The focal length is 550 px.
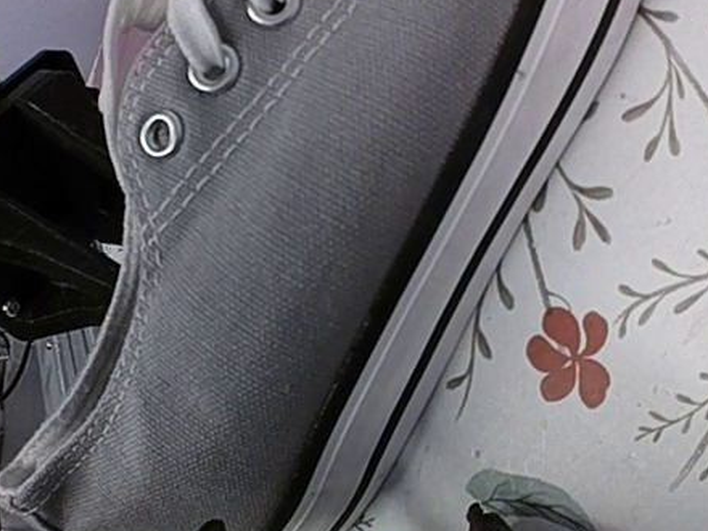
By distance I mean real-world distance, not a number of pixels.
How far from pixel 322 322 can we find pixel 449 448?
0.128 ft

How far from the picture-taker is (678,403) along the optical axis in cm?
7.4

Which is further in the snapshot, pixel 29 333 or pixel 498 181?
pixel 29 333

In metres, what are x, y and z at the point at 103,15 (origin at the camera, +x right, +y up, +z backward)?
(-0.318, 0.319, -0.600)

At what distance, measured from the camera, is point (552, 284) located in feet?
0.318

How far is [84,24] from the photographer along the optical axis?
0.594 m

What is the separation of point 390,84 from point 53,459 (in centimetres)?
10.0

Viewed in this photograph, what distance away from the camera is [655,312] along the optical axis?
0.081 meters

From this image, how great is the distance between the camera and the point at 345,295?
0.309 feet

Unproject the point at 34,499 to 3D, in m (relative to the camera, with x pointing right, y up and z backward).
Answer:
(-0.070, -0.051, -0.098)

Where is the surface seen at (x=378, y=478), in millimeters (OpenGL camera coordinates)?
(6, -47, -114)

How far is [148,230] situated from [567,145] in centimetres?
8.1

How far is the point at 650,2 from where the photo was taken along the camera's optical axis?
88 millimetres

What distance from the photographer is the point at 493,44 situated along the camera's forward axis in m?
0.083

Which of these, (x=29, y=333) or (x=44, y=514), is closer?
(x=44, y=514)

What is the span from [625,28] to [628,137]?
0.070 feet

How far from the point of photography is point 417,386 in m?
0.107

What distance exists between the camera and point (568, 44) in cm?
8.5

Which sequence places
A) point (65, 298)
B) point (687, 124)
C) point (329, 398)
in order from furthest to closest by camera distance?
point (65, 298)
point (329, 398)
point (687, 124)

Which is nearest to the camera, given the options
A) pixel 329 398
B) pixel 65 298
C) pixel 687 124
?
pixel 687 124

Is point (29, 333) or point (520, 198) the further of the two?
point (29, 333)

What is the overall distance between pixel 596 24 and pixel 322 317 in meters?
0.072
